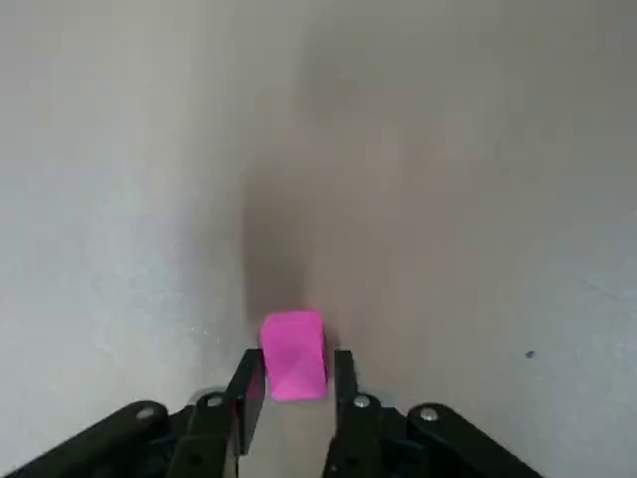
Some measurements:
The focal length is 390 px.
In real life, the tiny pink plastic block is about 34 millimetres long.
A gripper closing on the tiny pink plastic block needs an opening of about 23 millimetres.
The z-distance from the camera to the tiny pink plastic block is 148 millimetres.
